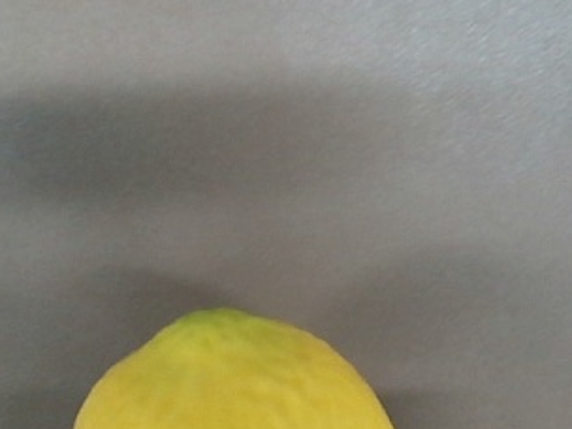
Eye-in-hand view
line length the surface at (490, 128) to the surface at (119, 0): 9.4 centimeters.
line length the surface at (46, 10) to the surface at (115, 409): 10.0 centimeters.
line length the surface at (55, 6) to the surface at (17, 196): 4.8 centimeters.
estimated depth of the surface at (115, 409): 12.5 centimeters.
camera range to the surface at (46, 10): 17.5 centimeters.
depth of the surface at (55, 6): 17.5 centimeters.
